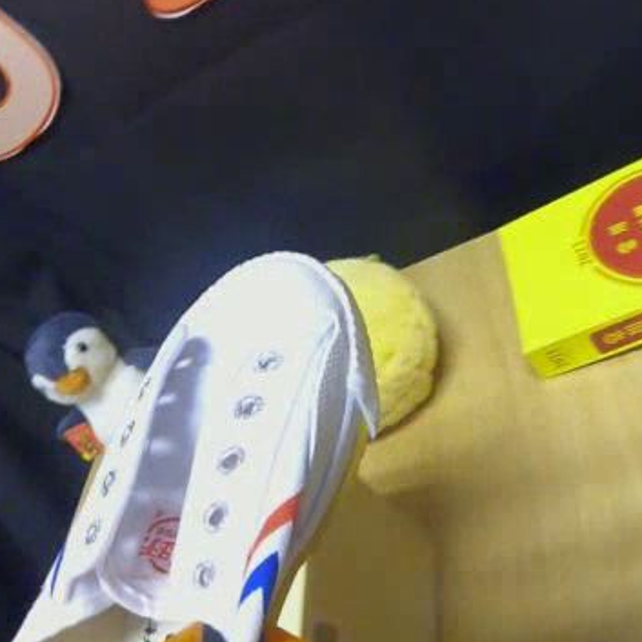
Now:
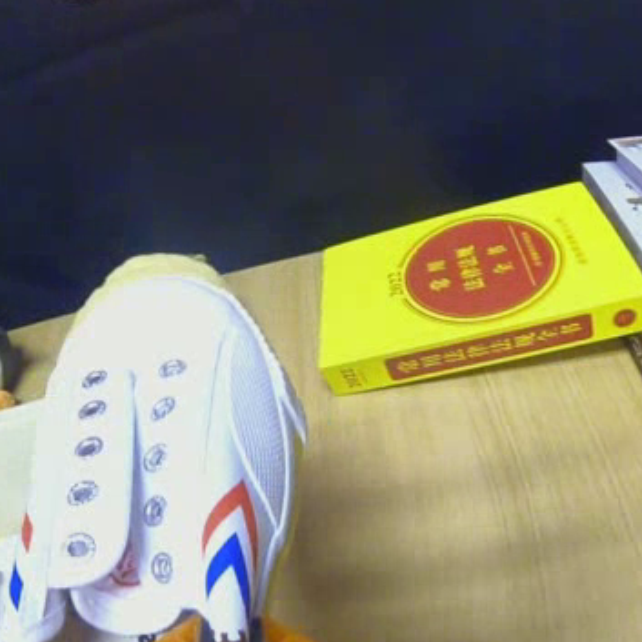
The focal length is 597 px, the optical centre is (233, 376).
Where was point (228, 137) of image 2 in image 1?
[372, 132]
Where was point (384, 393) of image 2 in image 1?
[594, 369]
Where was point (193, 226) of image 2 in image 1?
[358, 228]
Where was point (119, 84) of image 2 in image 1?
[246, 98]
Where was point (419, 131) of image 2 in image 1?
[557, 94]
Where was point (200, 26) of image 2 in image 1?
[310, 25]
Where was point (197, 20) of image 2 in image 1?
[304, 21]
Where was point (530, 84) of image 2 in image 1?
out of view
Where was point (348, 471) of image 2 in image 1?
[581, 458]
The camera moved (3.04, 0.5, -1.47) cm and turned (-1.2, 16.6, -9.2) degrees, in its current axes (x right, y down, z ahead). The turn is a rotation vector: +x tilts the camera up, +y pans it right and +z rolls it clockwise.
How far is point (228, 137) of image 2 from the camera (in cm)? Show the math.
Match in image 1: (372, 132)
Lens distortion: too large to triangulate
Estimated depth ≈ 61.3 cm
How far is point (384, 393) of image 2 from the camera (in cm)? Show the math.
Match in image 1: (594, 369)
Lens distortion: too large to triangulate
Estimated depth ≈ 46.2 cm
